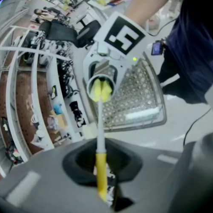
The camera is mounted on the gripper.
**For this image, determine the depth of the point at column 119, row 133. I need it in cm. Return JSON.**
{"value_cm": 97.4}

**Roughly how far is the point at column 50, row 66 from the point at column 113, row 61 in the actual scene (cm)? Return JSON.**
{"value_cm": 182.9}

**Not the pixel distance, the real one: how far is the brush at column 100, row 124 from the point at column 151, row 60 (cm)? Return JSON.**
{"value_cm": 78.5}

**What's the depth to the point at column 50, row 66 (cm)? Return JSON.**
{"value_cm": 103.4}

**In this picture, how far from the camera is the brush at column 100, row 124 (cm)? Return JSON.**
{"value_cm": 12.2}

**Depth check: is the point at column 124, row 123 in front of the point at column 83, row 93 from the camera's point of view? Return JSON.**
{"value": true}

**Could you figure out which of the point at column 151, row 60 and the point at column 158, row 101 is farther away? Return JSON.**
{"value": "point at column 151, row 60"}

